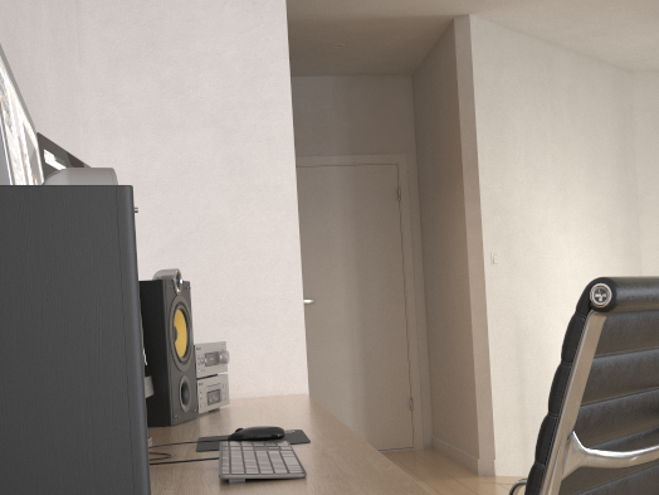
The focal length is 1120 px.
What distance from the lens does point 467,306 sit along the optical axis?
21.7 ft

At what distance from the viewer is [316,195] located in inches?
316

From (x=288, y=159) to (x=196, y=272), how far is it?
43 cm

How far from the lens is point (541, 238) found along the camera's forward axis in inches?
277

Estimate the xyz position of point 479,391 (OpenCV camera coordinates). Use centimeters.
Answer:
(88, 84, 647)

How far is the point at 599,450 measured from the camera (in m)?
1.22

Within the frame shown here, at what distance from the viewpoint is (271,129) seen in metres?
3.39

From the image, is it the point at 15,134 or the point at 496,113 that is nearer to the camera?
the point at 15,134

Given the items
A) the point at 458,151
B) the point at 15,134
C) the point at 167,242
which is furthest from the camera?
the point at 458,151

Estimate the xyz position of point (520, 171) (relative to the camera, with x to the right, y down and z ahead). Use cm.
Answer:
(118, -47, 688)

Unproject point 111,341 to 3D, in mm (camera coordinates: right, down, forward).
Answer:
(-164, 72, 869)

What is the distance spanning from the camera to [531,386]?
22.3 feet

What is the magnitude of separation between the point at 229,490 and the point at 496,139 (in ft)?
17.8

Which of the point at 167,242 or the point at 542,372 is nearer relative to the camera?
the point at 167,242

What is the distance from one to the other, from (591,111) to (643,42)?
2.01 ft

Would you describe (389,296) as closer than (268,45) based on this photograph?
No

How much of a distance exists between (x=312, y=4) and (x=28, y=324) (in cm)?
559

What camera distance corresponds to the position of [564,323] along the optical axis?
23.5ft

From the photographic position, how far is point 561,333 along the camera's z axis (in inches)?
281

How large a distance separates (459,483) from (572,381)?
205 inches

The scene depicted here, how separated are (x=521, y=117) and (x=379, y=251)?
1608 mm

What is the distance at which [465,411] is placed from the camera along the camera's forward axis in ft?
22.3

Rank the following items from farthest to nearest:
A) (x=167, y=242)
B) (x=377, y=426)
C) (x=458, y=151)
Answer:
(x=377, y=426) > (x=458, y=151) > (x=167, y=242)
